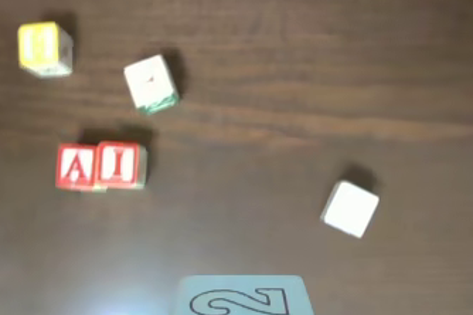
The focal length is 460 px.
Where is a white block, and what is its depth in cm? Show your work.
Location: (351, 205)
Endpoints: (340, 229), (359, 187)
Apparent size = √((359 - 340)² + (229 - 187)²) = 46 px
True size ≈ 3.2 cm
Distance = focal length · true size / apparent size = 460 · 3.2 / 46 = 32.0 cm
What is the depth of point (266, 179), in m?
0.36
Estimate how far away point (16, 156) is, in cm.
37.3
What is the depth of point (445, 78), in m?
0.36
